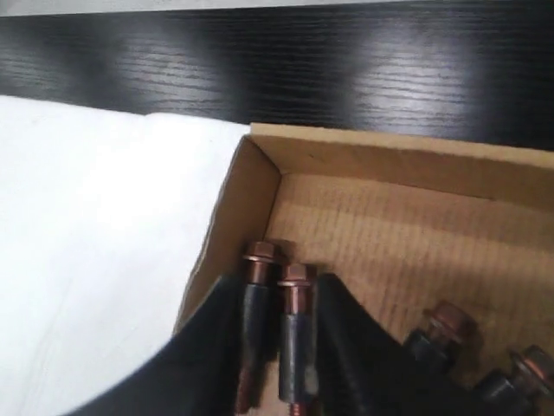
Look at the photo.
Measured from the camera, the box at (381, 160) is 0.170 m away.
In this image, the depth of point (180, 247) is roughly 0.231 m.
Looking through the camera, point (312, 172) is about 0.206 m away.
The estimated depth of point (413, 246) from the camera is 0.179 m.
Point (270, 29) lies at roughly 0.247 m from the camera.
